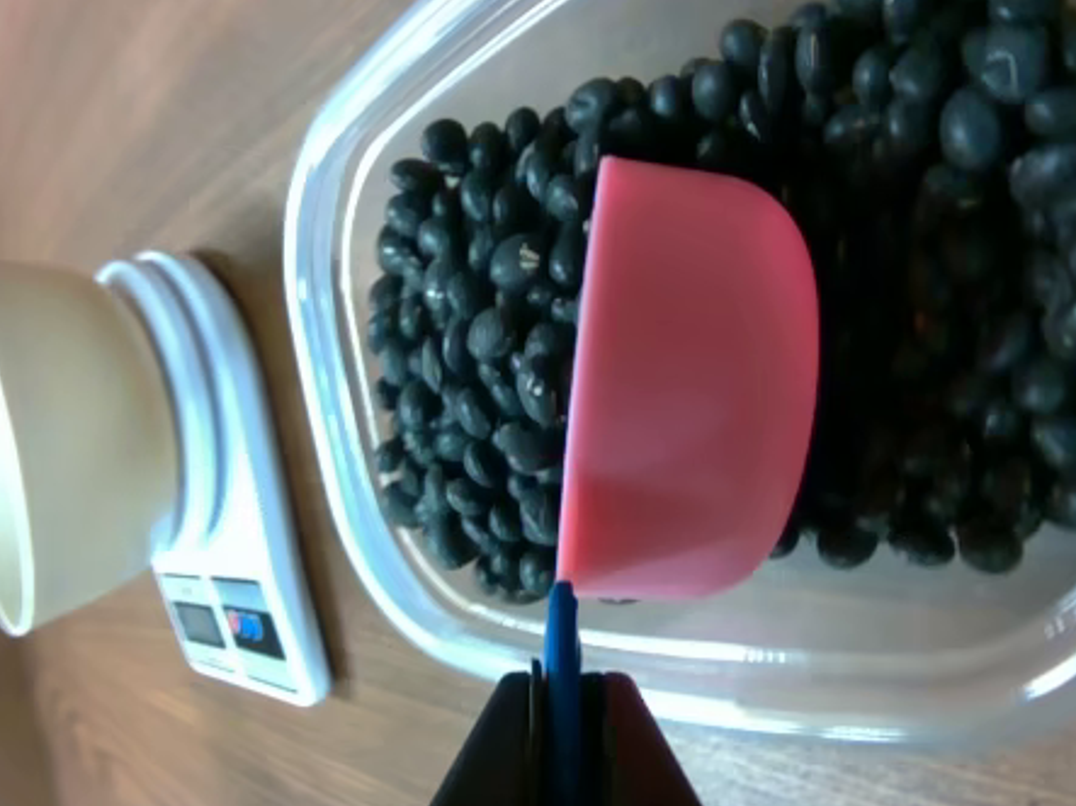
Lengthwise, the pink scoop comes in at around 6.3 centimetres.
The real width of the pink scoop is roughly 3.5 centimetres.
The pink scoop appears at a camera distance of 10.9 centimetres.
